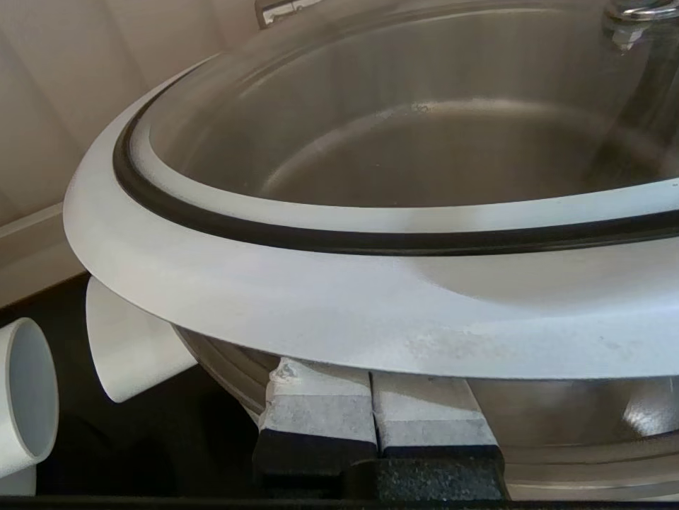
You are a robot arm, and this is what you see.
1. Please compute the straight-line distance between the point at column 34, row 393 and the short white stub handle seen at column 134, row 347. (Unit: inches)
A string stretched from the point at column 34, row 393 to the short white stub handle seen at column 134, row 347 would measure 2.6 inches.
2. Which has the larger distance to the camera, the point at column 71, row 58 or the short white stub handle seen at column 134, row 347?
Of the point at column 71, row 58 and the short white stub handle seen at column 134, row 347, the more distant from the viewpoint is the point at column 71, row 58.
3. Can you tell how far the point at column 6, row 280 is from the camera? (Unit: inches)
Measured from the camera, the point at column 6, row 280 is 15.2 inches away.
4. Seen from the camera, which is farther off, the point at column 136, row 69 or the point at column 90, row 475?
Ranking the point at column 136, row 69 and the point at column 90, row 475 by depth, the farther comes out as the point at column 136, row 69.
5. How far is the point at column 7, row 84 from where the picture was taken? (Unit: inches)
The point at column 7, row 84 lies at roughly 13.5 inches from the camera.
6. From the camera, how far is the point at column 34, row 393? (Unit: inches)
From the lens, the point at column 34, row 393 is about 8.5 inches away.
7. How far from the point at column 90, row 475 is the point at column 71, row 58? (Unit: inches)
The point at column 90, row 475 lies at a distance from the point at column 71, row 58 of about 12.1 inches.
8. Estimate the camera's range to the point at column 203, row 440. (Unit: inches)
The camera sees the point at column 203, row 440 at a depth of 10.3 inches.
